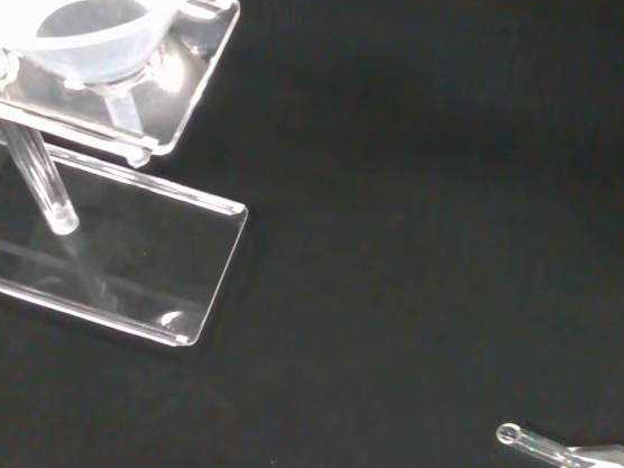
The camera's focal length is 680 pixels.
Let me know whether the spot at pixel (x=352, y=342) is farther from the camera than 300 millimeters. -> yes
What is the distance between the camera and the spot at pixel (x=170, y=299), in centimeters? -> It's 39.9 centimeters away.
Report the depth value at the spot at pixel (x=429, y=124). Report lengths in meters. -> 0.477 meters.
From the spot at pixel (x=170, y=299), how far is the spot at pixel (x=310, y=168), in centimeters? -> The distance is about 12.6 centimeters.
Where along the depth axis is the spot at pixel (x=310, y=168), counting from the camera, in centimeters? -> Estimated at 45.1 centimeters.
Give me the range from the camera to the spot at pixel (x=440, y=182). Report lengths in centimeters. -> I'd say 45.5 centimeters.
